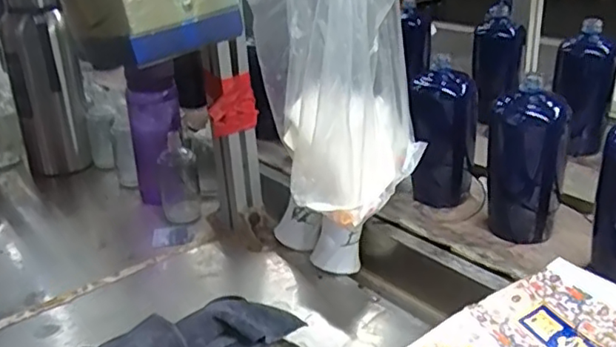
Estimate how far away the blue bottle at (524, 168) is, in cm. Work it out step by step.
Opposite edges: (535, 74), (517, 244)
Real span ~ 19.5 cm
Span in pixels = sqrt((535 - 517)**2 + (244 - 74)**2) = 171 px
Focal length ~ 600 px
Depth = focal length * real span / span in pixels = 600 * 19.5 / 171 = 68.4 cm
